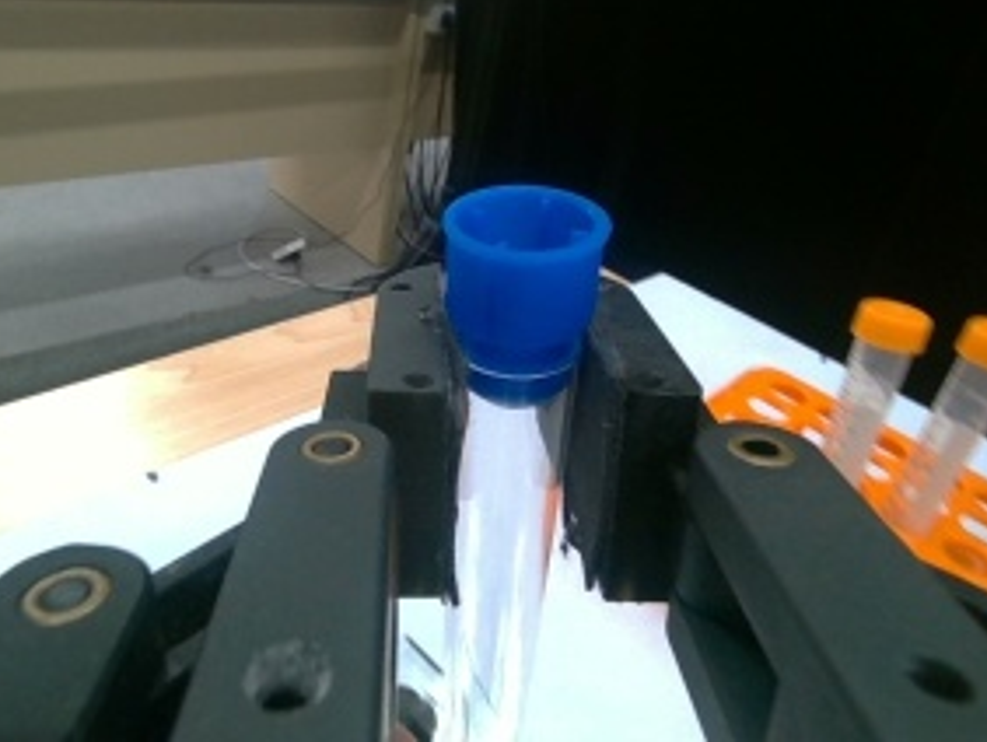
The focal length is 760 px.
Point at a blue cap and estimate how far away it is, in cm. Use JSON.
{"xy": [526, 229], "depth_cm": 9.8}
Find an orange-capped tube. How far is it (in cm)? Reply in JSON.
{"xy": [890, 323], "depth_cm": 25.1}
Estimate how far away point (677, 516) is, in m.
0.08
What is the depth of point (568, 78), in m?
1.34
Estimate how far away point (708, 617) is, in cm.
7.7
